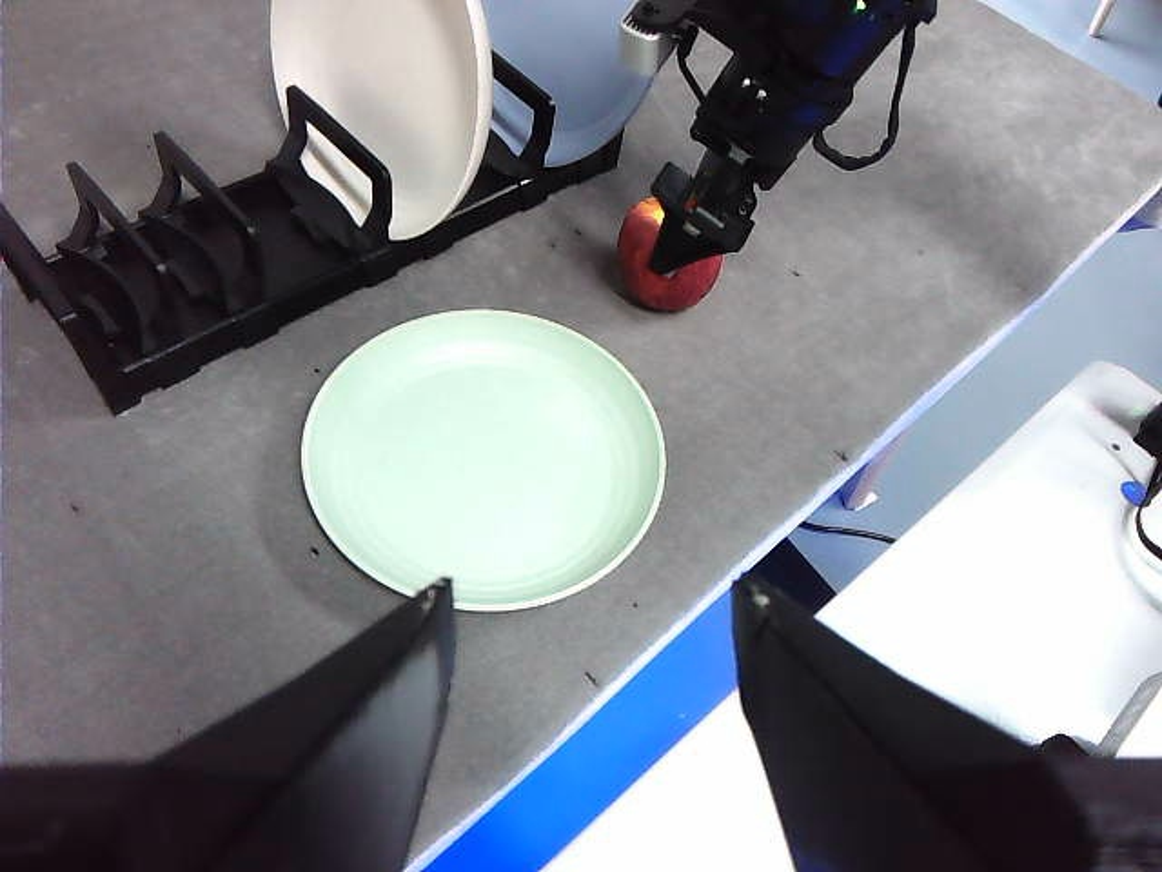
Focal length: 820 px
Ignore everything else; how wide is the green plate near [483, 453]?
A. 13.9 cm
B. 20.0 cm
B
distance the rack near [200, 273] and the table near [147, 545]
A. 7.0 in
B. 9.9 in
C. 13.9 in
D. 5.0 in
A
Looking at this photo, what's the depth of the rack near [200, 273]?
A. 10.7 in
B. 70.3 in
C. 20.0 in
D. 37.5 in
C
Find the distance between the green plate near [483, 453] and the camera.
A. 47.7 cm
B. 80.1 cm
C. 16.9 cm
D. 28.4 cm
A
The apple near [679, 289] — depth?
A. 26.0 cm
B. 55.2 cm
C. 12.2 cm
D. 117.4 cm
B
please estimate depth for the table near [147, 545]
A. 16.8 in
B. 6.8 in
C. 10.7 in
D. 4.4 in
A
